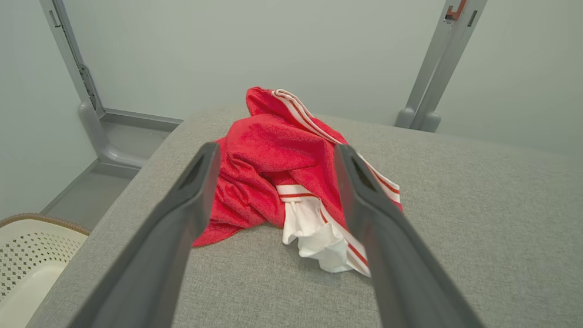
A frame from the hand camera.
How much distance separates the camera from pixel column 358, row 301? Approximately 27.7 cm
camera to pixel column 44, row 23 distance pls Approximately 51.5 cm
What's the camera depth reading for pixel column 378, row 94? Approximately 77.0 cm
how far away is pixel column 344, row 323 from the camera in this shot Approximately 26.4 cm
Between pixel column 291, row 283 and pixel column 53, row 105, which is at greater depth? Pixel column 53, row 105
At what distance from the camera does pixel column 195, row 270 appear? Approximately 28.5 cm
